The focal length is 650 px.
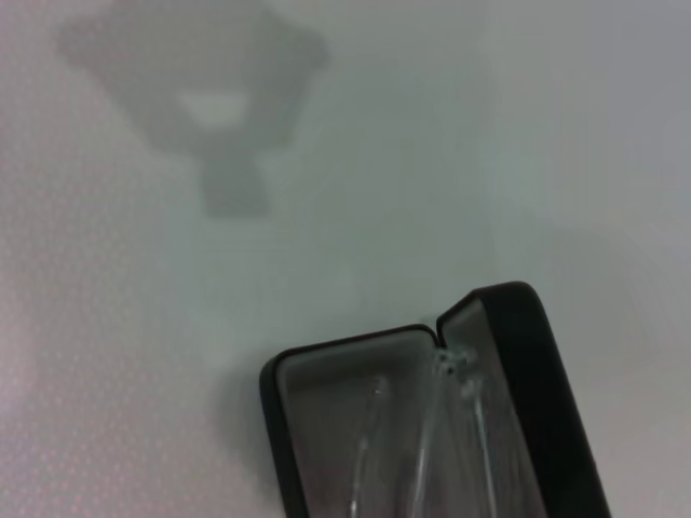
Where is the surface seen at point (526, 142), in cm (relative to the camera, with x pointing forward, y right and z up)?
(30.4, 8.0, 5.5)

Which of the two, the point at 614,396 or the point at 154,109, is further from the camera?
the point at 614,396

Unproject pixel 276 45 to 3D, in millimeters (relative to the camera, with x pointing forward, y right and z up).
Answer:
(256, -30, 84)

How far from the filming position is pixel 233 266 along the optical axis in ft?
0.725

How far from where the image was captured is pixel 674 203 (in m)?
0.340

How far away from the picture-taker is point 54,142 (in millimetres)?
205

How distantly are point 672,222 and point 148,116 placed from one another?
25.9 cm

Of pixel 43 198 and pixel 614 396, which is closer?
pixel 43 198

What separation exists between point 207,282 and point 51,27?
0.098 m

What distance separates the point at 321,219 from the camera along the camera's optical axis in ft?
0.794

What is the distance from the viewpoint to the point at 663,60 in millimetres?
372

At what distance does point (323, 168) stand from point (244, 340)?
74mm

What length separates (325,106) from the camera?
10.16 inches

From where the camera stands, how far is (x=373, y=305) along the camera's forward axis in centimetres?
24.1

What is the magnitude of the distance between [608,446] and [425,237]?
0.380 feet

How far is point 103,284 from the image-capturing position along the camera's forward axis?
7.85 inches

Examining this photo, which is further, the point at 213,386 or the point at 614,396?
the point at 614,396

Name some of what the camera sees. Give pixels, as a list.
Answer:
- clear glasses [433, 431]
